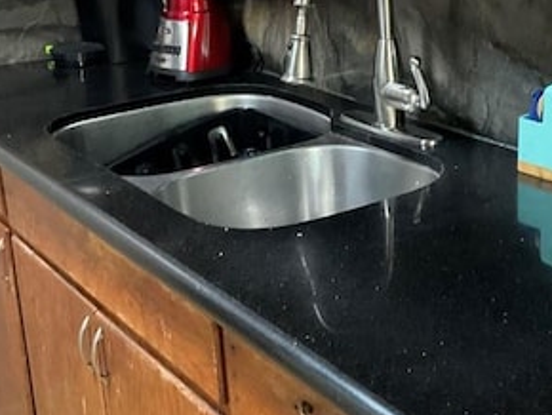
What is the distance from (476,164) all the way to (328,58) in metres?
0.55

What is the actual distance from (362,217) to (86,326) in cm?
55

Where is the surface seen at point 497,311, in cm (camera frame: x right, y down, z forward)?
(25, 12, 111)

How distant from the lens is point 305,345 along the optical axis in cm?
106

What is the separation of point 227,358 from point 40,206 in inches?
25.2

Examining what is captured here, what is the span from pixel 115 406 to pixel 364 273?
624 millimetres

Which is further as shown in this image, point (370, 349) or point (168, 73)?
point (168, 73)

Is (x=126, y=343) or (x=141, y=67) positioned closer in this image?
(x=126, y=343)

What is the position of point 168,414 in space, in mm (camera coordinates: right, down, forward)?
(-154, 297, 1463)

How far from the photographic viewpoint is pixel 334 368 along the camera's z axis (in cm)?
101

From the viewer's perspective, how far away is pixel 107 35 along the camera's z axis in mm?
2372

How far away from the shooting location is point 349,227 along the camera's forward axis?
1.37 metres

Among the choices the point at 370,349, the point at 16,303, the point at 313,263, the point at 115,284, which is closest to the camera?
the point at 370,349

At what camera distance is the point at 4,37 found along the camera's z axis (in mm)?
2412

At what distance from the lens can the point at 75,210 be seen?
4.96ft

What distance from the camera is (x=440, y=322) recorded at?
1.09 meters

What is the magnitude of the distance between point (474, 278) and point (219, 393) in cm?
37

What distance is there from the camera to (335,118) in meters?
1.85

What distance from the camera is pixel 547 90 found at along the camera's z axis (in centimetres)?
144

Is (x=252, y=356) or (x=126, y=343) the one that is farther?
(x=126, y=343)

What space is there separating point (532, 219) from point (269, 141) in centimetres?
77

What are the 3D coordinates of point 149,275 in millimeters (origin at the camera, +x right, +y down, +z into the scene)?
(-173, 92, 1382)

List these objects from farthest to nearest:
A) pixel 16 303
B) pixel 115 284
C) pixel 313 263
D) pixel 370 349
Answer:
pixel 16 303 > pixel 115 284 > pixel 313 263 > pixel 370 349
